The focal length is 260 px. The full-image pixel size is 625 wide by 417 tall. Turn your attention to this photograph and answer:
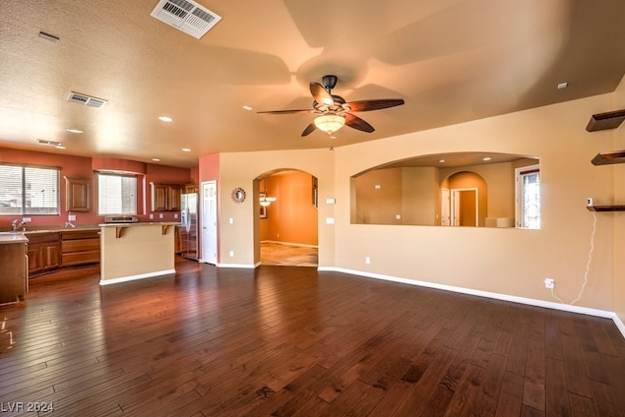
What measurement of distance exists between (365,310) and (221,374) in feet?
6.66

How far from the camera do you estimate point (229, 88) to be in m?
2.93

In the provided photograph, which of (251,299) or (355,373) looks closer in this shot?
(355,373)

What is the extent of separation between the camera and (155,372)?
2.24 meters

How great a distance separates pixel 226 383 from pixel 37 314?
3.31m

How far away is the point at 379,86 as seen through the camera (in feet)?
9.52

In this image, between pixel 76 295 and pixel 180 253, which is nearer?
pixel 76 295

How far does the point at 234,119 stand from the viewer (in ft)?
13.0

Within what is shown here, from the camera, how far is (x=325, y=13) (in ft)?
6.02

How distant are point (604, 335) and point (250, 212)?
19.5 ft

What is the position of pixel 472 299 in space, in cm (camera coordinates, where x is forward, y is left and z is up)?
(397, -242, -138)

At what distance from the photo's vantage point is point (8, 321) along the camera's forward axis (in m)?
3.30

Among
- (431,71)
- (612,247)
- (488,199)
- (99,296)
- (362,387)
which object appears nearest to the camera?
(362,387)

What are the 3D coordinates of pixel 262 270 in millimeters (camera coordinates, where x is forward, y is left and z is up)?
(6045, 1157, -1441)

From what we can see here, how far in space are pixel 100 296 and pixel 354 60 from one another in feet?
16.6

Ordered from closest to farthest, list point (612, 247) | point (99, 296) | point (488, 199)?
point (612, 247), point (99, 296), point (488, 199)

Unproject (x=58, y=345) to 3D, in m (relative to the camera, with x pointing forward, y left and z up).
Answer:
(2.69, 2.60, -1.41)

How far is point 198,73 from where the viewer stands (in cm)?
262

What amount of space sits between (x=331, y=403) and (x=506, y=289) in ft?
11.2

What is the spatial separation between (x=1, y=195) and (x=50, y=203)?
2.56 ft

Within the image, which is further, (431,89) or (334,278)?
(334,278)

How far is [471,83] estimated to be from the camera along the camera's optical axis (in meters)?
2.86

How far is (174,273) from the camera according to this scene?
5.76 meters
